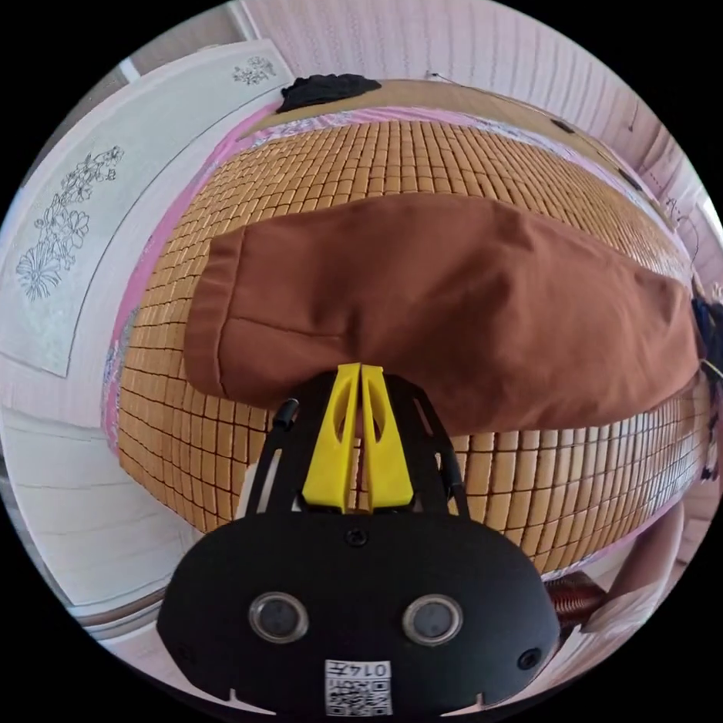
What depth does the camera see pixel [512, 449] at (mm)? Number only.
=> 155
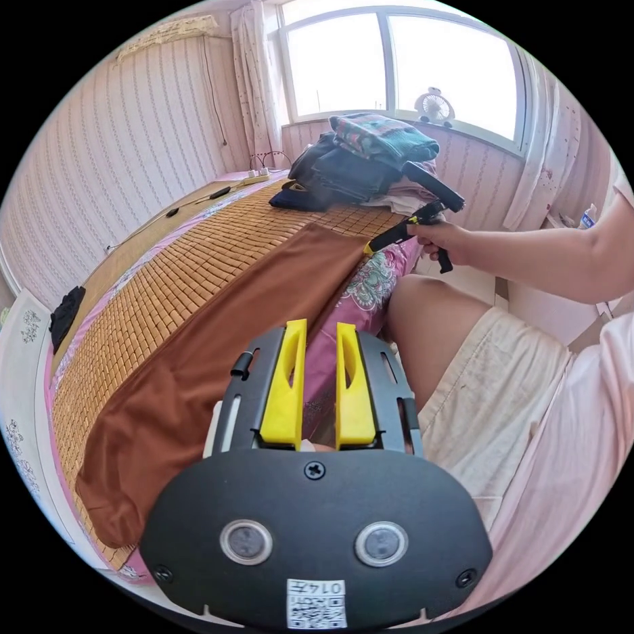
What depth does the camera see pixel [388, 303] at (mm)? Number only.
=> 410
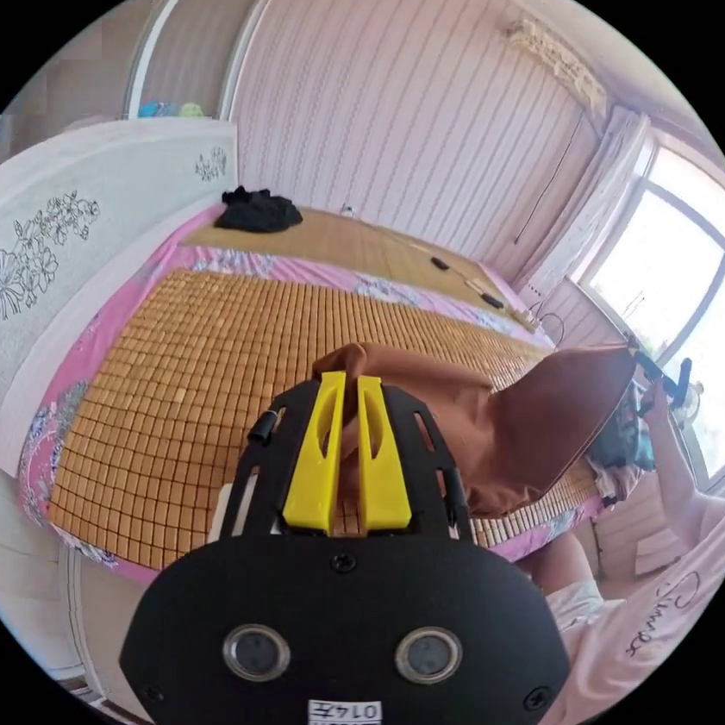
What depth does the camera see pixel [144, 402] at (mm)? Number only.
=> 364
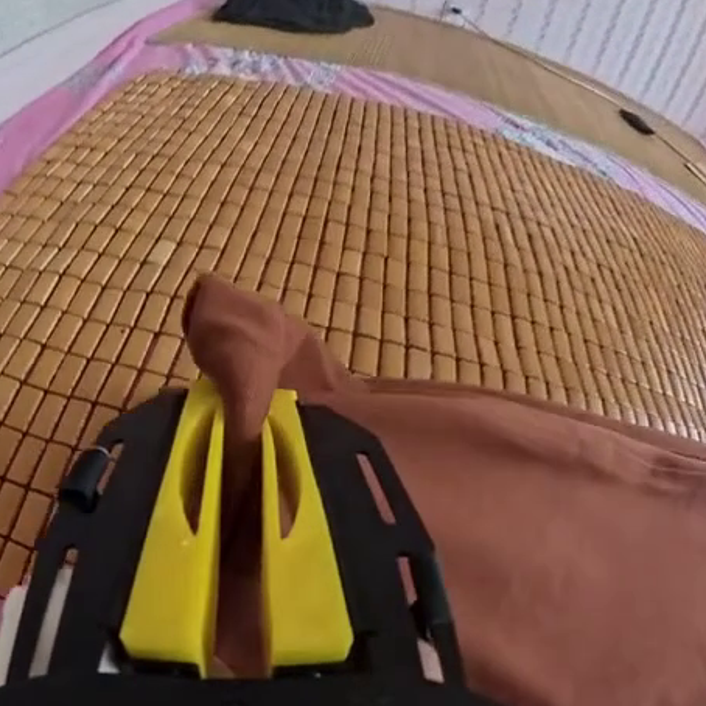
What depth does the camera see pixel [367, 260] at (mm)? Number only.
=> 448
